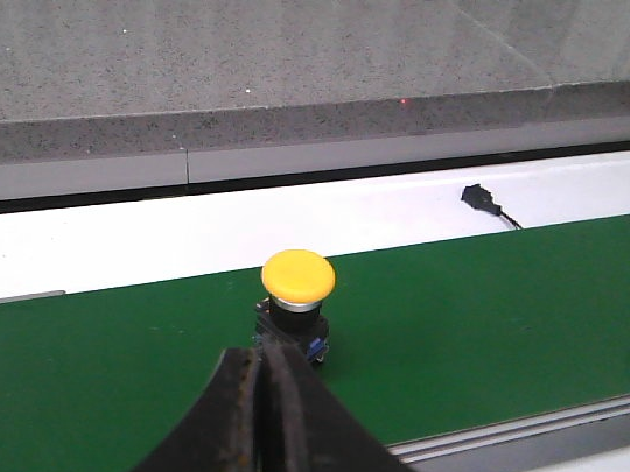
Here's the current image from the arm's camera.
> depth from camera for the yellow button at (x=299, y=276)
approx. 291 millimeters
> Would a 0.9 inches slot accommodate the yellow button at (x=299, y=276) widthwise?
no
